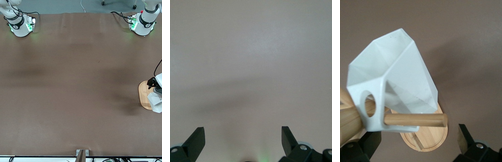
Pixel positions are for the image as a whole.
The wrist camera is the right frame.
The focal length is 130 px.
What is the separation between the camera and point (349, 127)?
0.352 feet

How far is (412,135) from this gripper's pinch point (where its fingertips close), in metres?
0.235

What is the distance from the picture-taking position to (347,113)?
115 millimetres

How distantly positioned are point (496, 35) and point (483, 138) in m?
0.292

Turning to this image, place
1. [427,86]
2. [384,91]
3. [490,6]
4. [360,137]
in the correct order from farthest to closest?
[490,6] → [427,86] → [360,137] → [384,91]

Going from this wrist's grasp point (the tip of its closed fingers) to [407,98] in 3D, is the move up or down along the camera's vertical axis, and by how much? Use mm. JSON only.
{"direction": "up", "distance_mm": 45}

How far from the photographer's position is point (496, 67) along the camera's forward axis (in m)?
0.353

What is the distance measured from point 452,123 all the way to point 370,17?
0.387 m

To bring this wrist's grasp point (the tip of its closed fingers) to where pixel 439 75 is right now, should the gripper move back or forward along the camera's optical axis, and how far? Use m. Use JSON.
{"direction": "forward", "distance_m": 0.207}

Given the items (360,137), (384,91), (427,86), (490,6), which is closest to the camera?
(384,91)

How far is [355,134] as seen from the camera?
4.66 inches

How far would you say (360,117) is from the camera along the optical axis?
12.2cm

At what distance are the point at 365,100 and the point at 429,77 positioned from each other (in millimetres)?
92

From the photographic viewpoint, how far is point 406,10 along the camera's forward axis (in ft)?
1.223

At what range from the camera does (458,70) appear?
1.196ft

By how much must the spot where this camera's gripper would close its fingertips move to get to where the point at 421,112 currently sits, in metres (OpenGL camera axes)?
(0.002, 0.019, -0.020)

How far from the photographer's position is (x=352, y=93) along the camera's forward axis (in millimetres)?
125

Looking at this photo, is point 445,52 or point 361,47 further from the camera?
point 361,47

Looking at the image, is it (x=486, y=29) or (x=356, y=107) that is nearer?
(x=356, y=107)

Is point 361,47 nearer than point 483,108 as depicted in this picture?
No

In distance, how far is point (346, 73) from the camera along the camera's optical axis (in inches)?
15.71

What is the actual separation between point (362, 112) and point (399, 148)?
1.056 feet

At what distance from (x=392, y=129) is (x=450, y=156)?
334 millimetres

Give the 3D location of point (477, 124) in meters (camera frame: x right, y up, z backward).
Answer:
(0.163, -0.125, -0.365)

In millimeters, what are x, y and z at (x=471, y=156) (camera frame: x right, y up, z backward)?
(34, -52, -86)

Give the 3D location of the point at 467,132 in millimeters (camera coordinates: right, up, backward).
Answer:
(46, -51, -126)

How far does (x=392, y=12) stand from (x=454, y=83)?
26.8 cm
